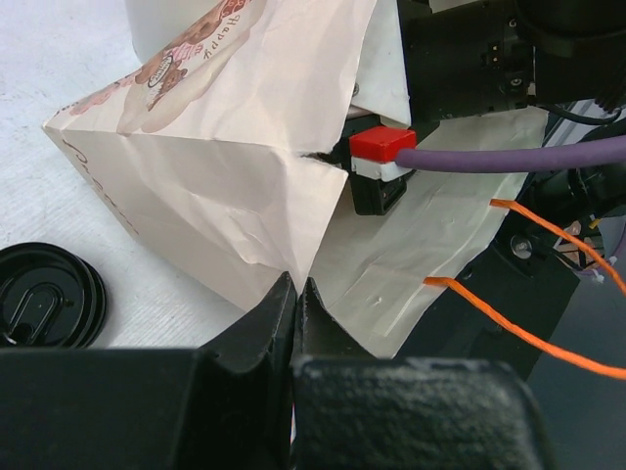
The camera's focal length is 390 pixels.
The spot at pixel (x=430, y=165) lies at a distance from the loose black lid at pixel (x=44, y=294) of about 29.0 cm.
Weighing the spot at pixel (x=20, y=127) against the loose black lid at pixel (x=44, y=294) for camera distance, the nearer is the loose black lid at pixel (x=44, y=294).
The vector from the spot at pixel (x=492, y=293) to the spot at pixel (x=246, y=198) has a length of 37.3 cm.
The Euclidean distance from the spot at pixel (x=354, y=269) to the spot at pixel (x=378, y=329) measures 5.0 cm.
